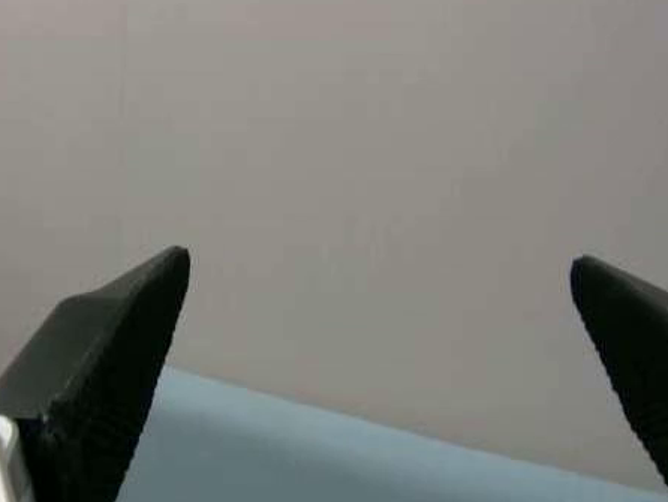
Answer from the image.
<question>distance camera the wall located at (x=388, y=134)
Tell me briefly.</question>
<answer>Roughly 33.7 in from the viewpoint.</answer>
